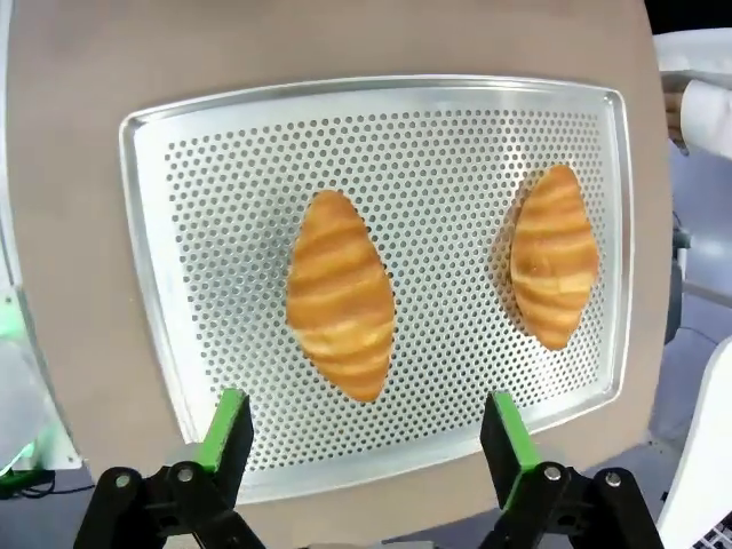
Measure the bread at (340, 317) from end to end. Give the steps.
Actual size ≈ 12.7 cm
Edge pixels: (340, 193), (340, 387)
Apparent size = 387 - 193 = 194 px
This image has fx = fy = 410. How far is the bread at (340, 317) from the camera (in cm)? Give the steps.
Distance from the camera = focal length · actual size / apparent size = 410 · 12.7 / 194 = 26.8 cm
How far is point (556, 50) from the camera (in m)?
0.288
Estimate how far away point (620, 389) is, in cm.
36.6
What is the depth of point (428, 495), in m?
0.352
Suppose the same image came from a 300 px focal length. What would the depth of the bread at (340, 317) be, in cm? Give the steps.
Distance from the camera = focal length · actual size / apparent size = 300 · 12.7 / 194 = 19.6 cm
